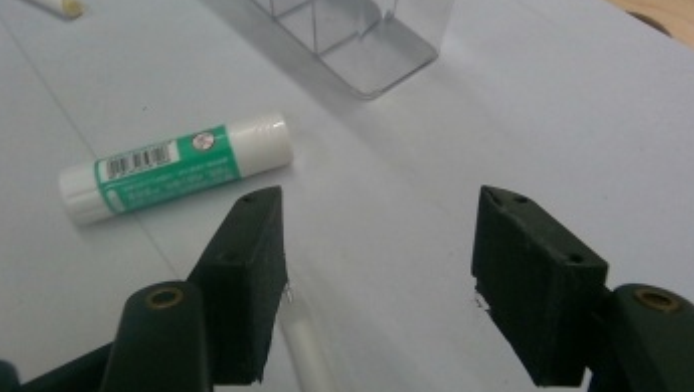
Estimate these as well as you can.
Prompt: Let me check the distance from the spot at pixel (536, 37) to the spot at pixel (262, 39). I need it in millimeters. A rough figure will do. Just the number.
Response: 162

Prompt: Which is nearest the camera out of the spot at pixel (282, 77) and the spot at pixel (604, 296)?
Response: spot at pixel (604, 296)

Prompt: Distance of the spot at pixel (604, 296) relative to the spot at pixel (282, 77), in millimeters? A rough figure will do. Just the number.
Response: 203

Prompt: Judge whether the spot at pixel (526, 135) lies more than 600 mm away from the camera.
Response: no

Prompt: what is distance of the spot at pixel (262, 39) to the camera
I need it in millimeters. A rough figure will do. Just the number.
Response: 254

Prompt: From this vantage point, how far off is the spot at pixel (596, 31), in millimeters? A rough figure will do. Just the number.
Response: 264

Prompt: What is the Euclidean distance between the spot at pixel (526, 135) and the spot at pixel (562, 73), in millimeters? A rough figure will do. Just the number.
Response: 53

